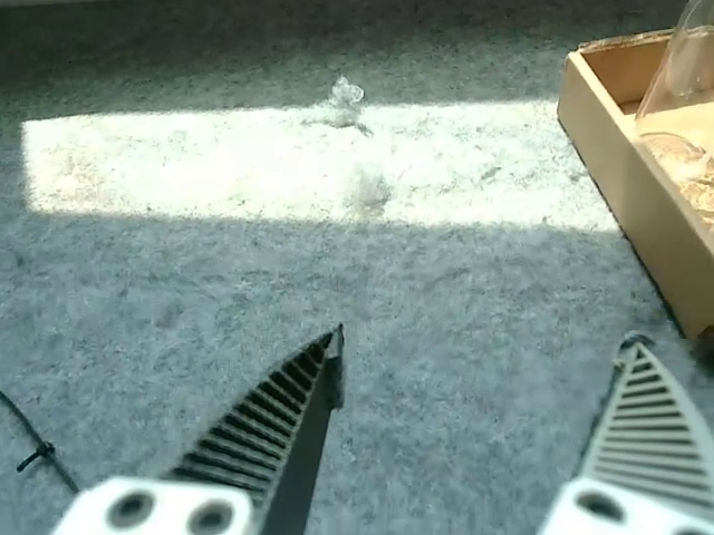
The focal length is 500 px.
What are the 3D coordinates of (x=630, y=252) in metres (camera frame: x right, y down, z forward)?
(0.124, -0.007, 0.228)

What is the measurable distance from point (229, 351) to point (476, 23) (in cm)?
27.8

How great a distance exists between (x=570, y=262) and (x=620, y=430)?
15.4cm

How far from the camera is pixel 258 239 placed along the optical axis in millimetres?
258

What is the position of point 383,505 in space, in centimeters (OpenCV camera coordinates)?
(1.0, 8.5, 18.0)

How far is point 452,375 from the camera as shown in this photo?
0.204 m

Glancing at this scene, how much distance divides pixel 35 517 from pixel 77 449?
0.089 ft

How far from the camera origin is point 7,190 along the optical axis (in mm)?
303

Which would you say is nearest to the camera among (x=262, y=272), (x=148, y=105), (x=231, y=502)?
(x=231, y=502)

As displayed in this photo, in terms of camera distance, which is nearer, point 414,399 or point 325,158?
point 414,399

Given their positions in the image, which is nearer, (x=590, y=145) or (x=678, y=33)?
(x=678, y=33)

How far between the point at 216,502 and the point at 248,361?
144mm

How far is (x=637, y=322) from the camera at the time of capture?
208 mm

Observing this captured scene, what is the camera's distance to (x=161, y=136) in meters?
0.316

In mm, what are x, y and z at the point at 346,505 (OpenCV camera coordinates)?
(-4, 85, 181)

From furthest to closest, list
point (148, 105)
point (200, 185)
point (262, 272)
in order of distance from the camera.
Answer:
1. point (148, 105)
2. point (200, 185)
3. point (262, 272)

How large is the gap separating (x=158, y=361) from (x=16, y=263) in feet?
0.366

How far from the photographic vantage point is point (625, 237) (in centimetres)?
23.3

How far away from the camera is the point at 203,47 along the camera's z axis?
371 millimetres

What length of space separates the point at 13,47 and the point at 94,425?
1.169 feet

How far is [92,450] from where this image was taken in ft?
0.668

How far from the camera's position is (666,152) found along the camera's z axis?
257mm

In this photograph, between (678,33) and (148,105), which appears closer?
(678,33)
